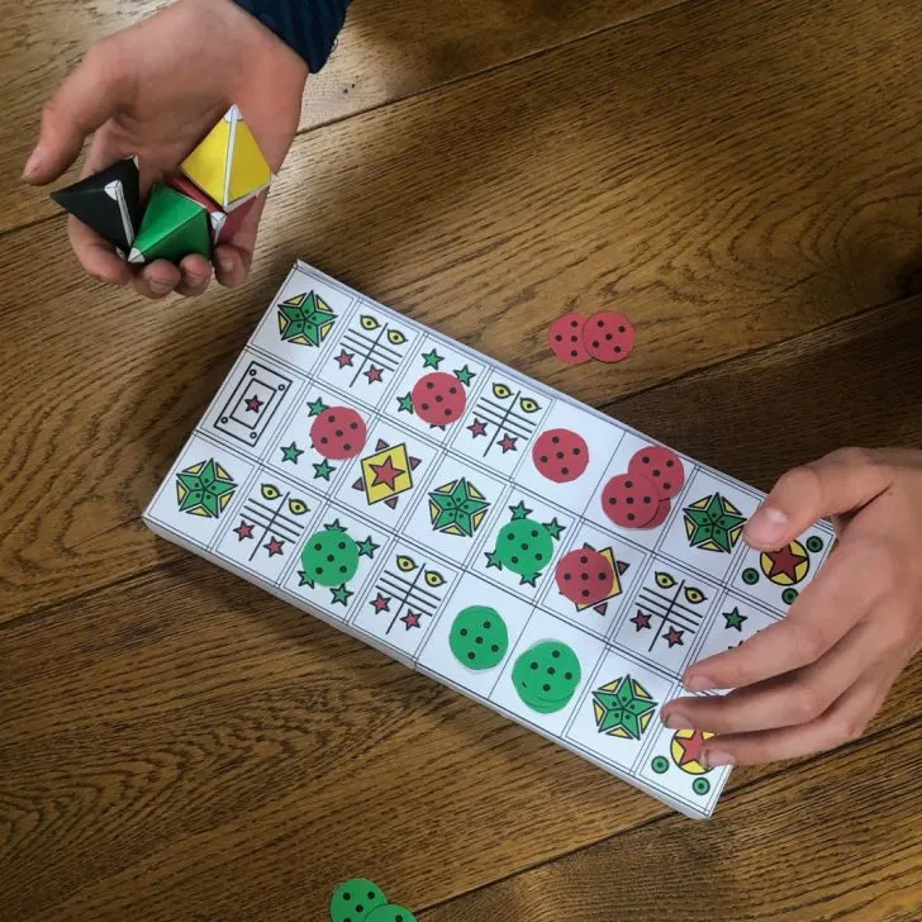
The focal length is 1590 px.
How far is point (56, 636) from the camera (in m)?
0.700
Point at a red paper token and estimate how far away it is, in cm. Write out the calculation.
Position in the image: (560, 455)
Edges: (532, 448), (588, 464)
Size in pixels = √((588 - 532)² + (464 - 448)²) = 58 px
True size ≈ 2.5 cm
Depth = focal length × true size / size in pixels = 1590 × 2.5 / 58 = 68.5 cm
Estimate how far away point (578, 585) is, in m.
0.687
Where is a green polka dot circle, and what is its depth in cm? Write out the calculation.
Position in the image: (547, 676)
Edges: (530, 707), (564, 644)
Size in pixels = √((564 - 530)² + (707 - 644)²) = 72 px
True size ≈ 3.1 cm
Depth = focal length × true size / size in pixels = 1590 × 3.1 / 72 = 68.5 cm
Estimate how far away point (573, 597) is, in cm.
68.6
